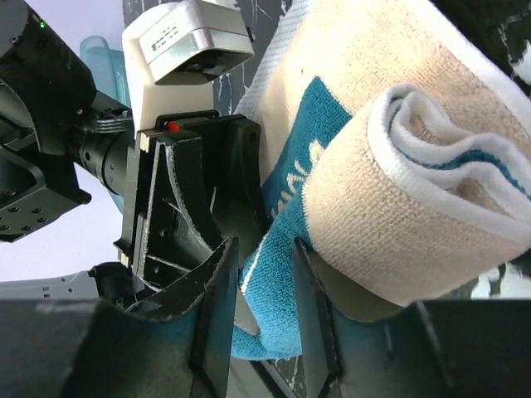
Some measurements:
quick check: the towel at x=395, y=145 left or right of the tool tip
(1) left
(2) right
2
